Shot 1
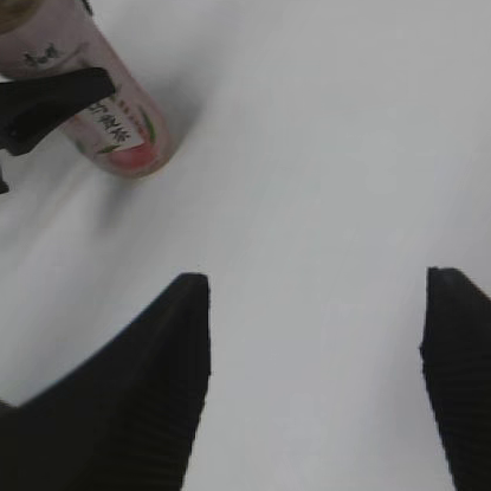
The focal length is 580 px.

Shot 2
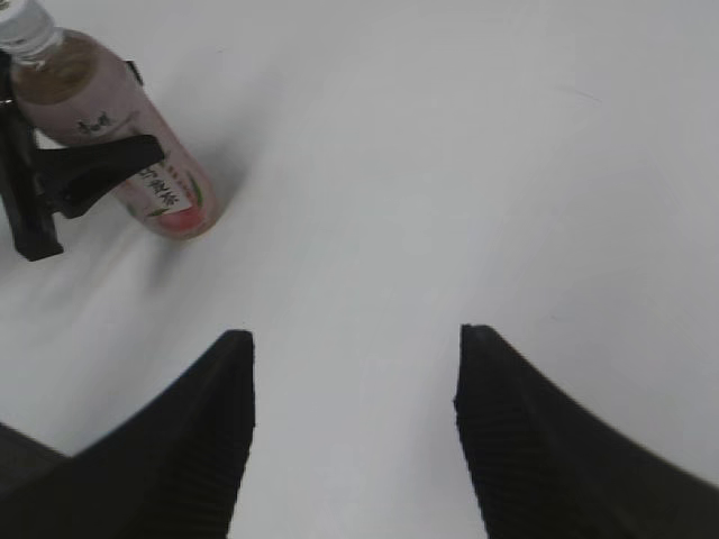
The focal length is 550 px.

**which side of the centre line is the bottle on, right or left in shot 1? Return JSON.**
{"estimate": "left"}

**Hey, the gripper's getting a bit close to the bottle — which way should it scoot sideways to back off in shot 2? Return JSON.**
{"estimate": "right"}

